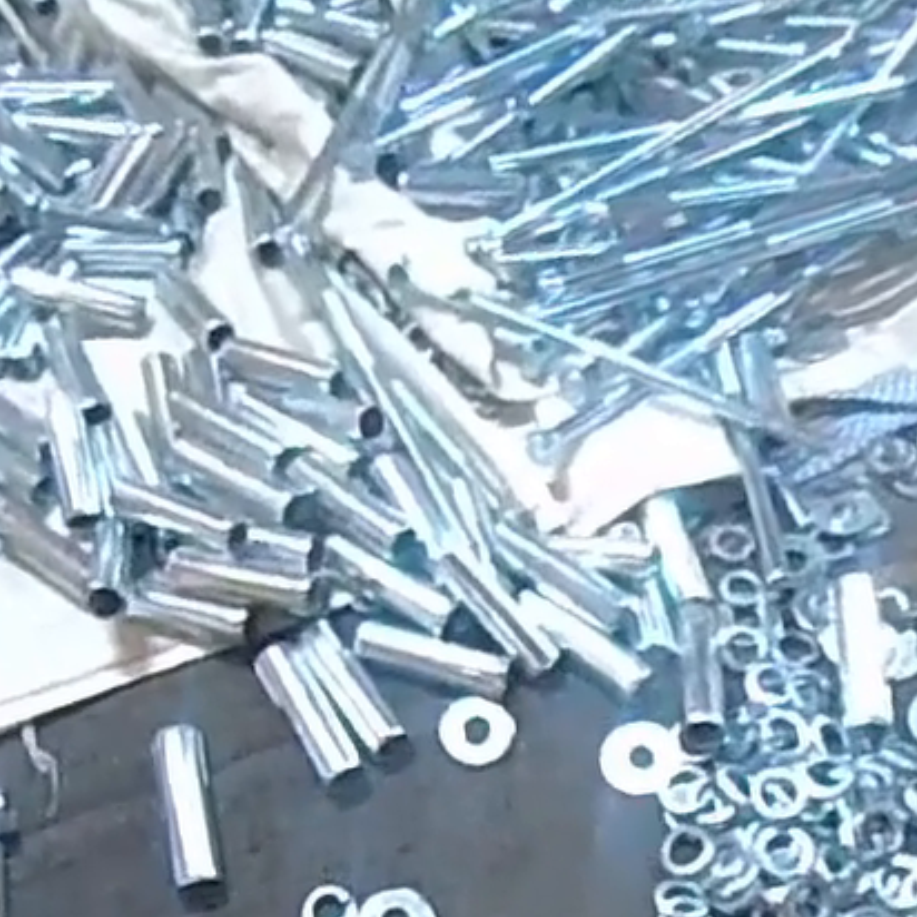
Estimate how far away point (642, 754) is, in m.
0.37
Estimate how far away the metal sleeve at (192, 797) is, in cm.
36.9
